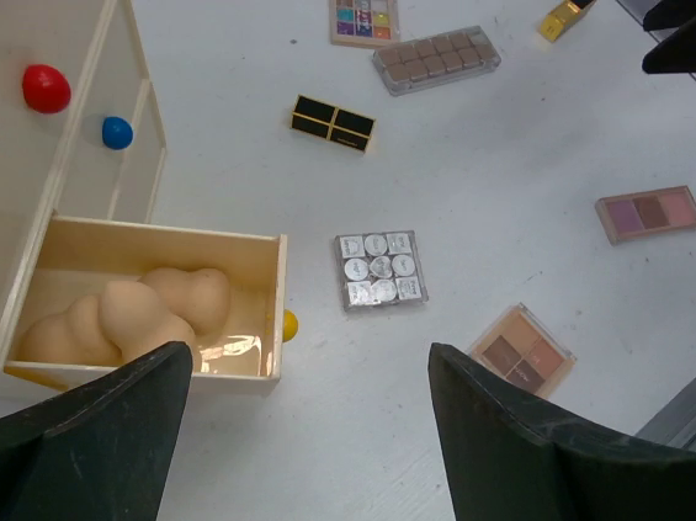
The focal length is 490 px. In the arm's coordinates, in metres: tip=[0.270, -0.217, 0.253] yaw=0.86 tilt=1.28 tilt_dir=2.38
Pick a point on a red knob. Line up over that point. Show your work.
Red knob: pixel (44, 86)
Where the gripper would land: (266, 438)
Error right in the picture ≈ -0.105 m
Error up in the picture ≈ 0.110 m
Picture right, in the arm's axes = (cos(yaw), sin(yaw)) = (cos(0.86), sin(0.86)) = (0.652, 0.758)
Picture up, in the arm's axes = (-sin(yaw), cos(yaw)) = (-0.758, 0.652)
Move = error right * picture right + error up * picture up = -0.105 * (0.652, 0.758) + 0.110 * (-0.758, 0.652) = (-0.152, -0.008) m
New position = tip + move = (0.270, -0.217) + (-0.152, -0.008) = (0.118, -0.225) m
Length of the move = sqrt((-0.152)^2 + (-0.008)^2) = 0.152 m
Lined up before the move (within 0.02 m)? 0.152 >= 0.02, so no
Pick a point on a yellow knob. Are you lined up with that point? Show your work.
Yellow knob: pixel (293, 320)
Where the gripper would land: (266, 438)
Error right in the picture ≈ 0.006 m
Error up in the picture ≈ 0.050 m
Picture right, in the arm's axes = (cos(yaw), sin(yaw)) = (cos(0.86), sin(0.86)) = (0.652, 0.758)
Picture up, in the arm's axes = (-sin(yaw), cos(yaw)) = (-0.758, 0.652)
Move = error right * picture right + error up * picture up = 0.006 * (0.652, 0.758) + 0.050 * (-0.758, 0.652) = (-0.034, 0.037) m
New position = tip + move = (0.270, -0.217) + (-0.034, 0.037) = (0.236, -0.180) m
Length of the move = sqrt((-0.034)^2 + 0.037^2) = 0.050 m
Lined up (within 0.02 m)? 0.050 >= 0.02, so no
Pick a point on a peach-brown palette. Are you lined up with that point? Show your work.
Peach-brown palette: pixel (515, 350)
Where the gripper would land: (266, 438)
Error right in the picture ≈ 0.204 m
Error up in the picture ≈ 0.074 m
Picture right, in the arm's axes = (cos(yaw), sin(yaw)) = (cos(0.86), sin(0.86)) = (0.652, 0.758)
Picture up, in the arm's axes = (-sin(yaw), cos(yaw)) = (-0.758, 0.652)
Move = error right * picture right + error up * picture up = 0.204 * (0.652, 0.758) + 0.074 * (-0.758, 0.652) = (0.077, 0.203) m
New position = tip + move = (0.270, -0.217) + (0.077, 0.203) = (0.347, -0.014) m
Length of the move = sqrt(0.077^2 + 0.203^2) = 0.217 m
Lined up (within 0.02 m)? 0.217 >= 0.02, so no
